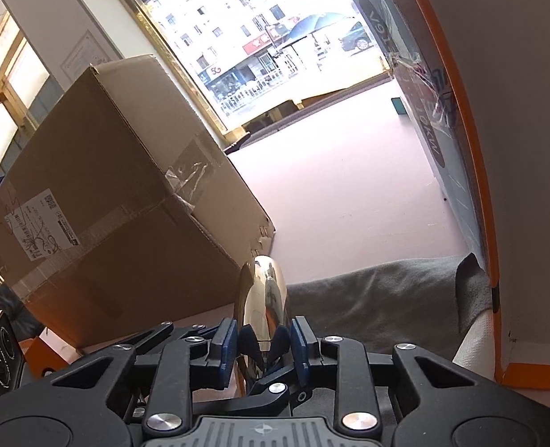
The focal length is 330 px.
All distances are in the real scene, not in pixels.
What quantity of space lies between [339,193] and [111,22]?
5.834 ft

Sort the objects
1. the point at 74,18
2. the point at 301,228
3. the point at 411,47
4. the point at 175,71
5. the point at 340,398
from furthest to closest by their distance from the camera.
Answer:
the point at 175,71
the point at 74,18
the point at 301,228
the point at 411,47
the point at 340,398

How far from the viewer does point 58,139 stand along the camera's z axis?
0.274 metres

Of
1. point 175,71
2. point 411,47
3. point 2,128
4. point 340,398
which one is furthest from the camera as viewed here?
point 2,128

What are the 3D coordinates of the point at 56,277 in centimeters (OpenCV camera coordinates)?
(-29.7, 6.9, 38.2)

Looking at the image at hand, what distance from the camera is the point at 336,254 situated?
349 millimetres

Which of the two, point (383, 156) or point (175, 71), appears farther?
point (175, 71)

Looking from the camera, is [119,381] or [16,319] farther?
[16,319]

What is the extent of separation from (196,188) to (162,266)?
0.306 ft

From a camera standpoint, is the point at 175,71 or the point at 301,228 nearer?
the point at 301,228

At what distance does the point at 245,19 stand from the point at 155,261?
350.5 centimetres

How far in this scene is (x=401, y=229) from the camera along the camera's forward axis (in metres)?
0.320

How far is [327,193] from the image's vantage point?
472mm

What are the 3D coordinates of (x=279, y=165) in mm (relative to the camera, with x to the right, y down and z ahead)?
(11, -122, 695)

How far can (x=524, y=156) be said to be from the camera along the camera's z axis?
0.105m

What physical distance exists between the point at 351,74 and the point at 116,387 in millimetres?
3464

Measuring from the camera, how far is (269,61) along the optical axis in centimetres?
330.1

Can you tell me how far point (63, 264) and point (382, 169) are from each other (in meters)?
0.443

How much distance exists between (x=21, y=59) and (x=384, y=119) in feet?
10.107

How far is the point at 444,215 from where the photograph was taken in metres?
0.299

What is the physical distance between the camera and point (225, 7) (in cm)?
298.8

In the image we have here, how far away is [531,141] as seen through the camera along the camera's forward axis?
9.9 centimetres

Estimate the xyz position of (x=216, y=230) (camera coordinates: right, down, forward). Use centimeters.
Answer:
(-5.9, 0.7, 33.5)
